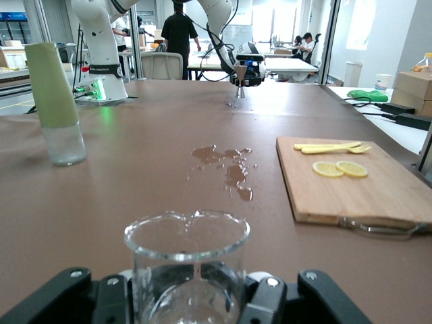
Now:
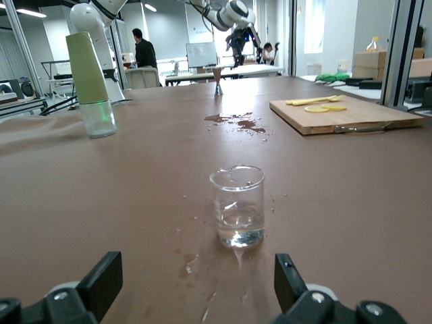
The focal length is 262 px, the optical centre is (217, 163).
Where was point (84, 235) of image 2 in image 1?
out of view
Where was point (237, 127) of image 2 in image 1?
[222, 182]
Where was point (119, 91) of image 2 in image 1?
[122, 88]
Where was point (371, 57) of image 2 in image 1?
[418, 83]
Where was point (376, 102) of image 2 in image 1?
[411, 163]
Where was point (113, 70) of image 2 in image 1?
[116, 65]
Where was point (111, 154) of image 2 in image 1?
[53, 209]
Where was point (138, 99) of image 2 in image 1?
[144, 98]
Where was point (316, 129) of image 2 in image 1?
[315, 218]
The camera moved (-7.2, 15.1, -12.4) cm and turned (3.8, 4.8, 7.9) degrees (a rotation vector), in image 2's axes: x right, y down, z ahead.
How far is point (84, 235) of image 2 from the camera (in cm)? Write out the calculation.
In image 1: out of view, so can't triangulate
Depth by eye ~ 26.2 cm
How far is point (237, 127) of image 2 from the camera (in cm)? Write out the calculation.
In image 1: (222, 182)
Lens distortion: small
Corrected for the turn = (222, 182) rotated by (-3.8, -4.8, -7.9) degrees = (204, 200)
Shift in y = 200 - 127 = 73 px
Pixels from centre = 200 - 163 = 37 px
Depth = (focal length * move down - pixels from centre * move ahead) / shift = (262 * 15.1 - 37 * (-12.4)) / 73 = (3956.2 - (-458.8)) / 73 = 4415 / 73 = 60.5 cm
